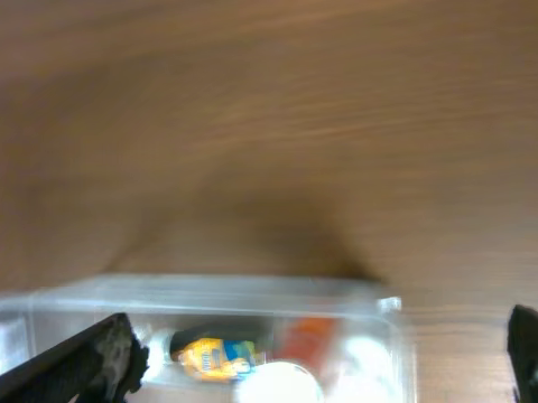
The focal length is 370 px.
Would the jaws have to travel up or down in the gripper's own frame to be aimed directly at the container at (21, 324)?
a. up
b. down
b. down
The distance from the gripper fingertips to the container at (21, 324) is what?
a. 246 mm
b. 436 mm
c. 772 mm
b. 436 mm
